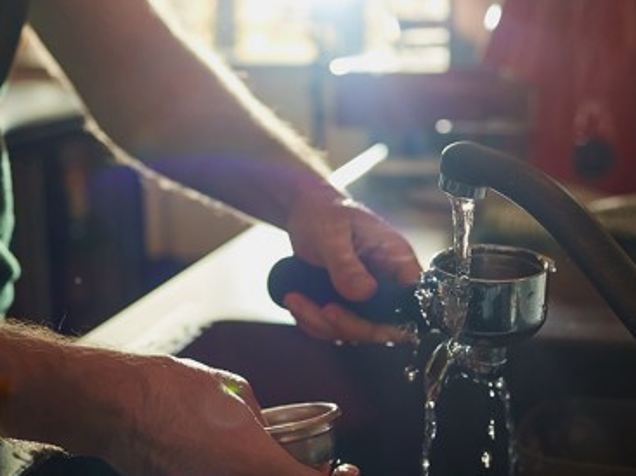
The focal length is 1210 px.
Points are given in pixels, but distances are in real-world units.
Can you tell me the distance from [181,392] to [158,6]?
86 centimetres

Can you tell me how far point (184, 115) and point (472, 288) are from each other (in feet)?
2.29

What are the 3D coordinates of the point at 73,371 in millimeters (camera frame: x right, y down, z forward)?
(-131, 71, 640)

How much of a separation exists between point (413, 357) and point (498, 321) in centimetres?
36

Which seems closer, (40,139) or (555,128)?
(555,128)

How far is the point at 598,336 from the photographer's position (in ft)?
3.75

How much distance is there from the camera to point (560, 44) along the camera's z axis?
2030 mm

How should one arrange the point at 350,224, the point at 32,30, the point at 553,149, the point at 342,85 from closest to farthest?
1. the point at 350,224
2. the point at 32,30
3. the point at 553,149
4. the point at 342,85

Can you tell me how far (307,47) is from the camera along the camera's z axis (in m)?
5.16

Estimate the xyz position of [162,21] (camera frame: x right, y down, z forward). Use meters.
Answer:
(-0.18, -0.25, 1.38)

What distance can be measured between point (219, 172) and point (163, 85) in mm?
127

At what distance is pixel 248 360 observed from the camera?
1.19m

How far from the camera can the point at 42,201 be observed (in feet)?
10.3

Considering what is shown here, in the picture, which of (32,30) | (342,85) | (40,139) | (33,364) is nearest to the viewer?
(33,364)

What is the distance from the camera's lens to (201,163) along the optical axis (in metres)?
1.34

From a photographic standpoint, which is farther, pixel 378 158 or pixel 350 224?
pixel 378 158

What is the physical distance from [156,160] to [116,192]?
2.24m

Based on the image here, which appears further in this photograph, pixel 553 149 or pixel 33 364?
pixel 553 149

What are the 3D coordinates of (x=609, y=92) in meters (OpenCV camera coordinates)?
(0.48, -0.24, 2.01)

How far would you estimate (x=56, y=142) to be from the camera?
3.29 meters

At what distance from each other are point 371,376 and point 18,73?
3598mm

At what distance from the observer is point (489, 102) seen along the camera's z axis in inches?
89.6

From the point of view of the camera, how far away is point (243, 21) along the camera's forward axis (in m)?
5.07
